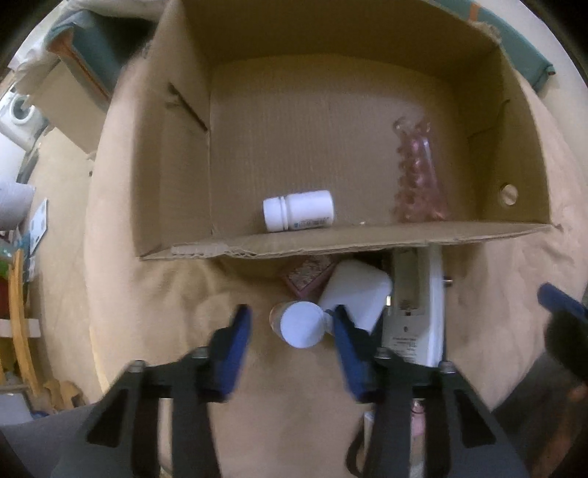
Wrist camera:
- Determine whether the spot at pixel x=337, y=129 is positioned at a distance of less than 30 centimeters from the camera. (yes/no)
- Yes.
